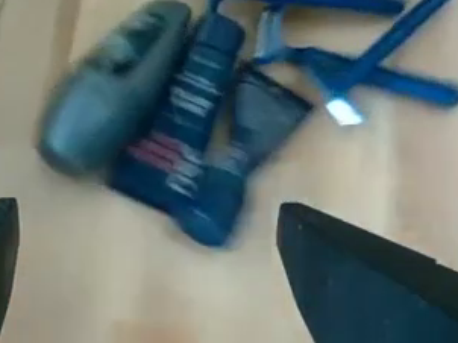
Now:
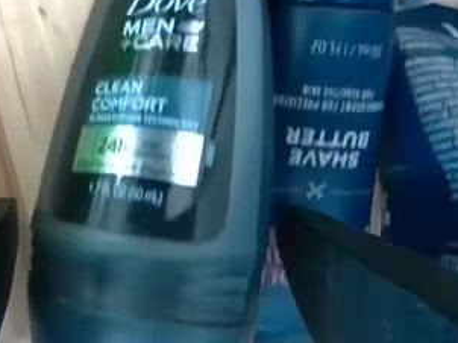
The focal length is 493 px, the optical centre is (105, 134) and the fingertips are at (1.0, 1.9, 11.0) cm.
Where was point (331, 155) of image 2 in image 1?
[190, 105]
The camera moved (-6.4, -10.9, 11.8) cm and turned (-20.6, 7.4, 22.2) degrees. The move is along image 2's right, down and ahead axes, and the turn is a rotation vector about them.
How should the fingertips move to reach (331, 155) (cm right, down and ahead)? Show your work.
In image 1: (190, 105)
Lens distortion: small
Corrected for the turn = (190, 105) rotated by (20.6, -7.4, -22.2) degrees = (77, -100)
Disparity in y = -100 − 155 = -255 px
Pixels from centre = -100 − 134 = -234 px
Depth = (focal length × move down − pixels from centre × move ahead) ÷ disparity = (493 × (-10.9) − (-234) × 11.8) ÷ (-255) = (-5373.7 − (-2761.2)) ÷ (-255) = -2612.5 ÷ (-255) = 10.2 cm
Right of the camera = (x − centre x) × depth ÷ focal length = (331 − 105) × 10.2 ÷ 493 = 4.7 cm
Down from the camera = (y − centre y) × depth ÷ focal length = (155 − 134) × 10.2 ÷ 493 = 0.4 cm
Offset = (right, down, depth) − fingertips = (4.7, 0.4, 10.2) − (1.0, 1.9, 11.0) = (3.7, -1.5, -0.8) cm
Would the fingertips close on that exact spot? maybe
